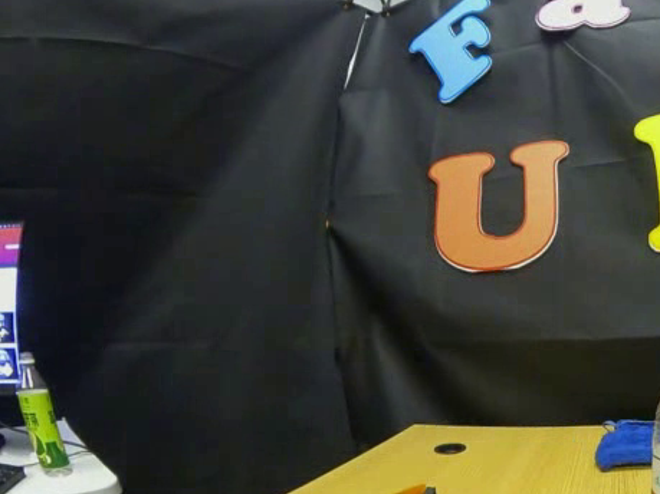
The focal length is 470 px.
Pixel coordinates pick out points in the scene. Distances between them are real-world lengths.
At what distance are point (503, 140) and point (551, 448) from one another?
2.194 ft

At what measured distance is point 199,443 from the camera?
2.638 ft

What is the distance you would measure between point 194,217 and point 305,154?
325mm

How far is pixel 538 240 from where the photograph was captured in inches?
30.00

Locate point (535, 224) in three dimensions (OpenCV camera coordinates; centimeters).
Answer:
(36.9, -5.1, 77.3)

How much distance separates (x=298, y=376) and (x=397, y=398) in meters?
0.221

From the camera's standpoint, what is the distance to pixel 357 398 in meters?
0.991

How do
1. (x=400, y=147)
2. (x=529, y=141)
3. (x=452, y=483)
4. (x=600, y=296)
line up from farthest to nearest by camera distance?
(x=400, y=147) → (x=529, y=141) → (x=600, y=296) → (x=452, y=483)

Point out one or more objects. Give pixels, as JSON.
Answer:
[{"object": "green bottle", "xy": [36, 430]}]

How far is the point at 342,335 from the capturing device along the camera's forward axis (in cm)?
102.8

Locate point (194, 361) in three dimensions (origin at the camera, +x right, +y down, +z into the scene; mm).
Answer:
(-282, 226, 853)

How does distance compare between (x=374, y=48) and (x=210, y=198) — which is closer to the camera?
(x=210, y=198)

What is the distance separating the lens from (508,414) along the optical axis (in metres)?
0.734

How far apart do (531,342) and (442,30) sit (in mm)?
909

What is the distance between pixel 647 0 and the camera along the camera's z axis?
2.295ft

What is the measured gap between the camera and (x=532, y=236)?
772mm

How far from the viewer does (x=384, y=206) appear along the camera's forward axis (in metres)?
1.019

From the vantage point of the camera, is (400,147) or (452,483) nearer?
(452,483)
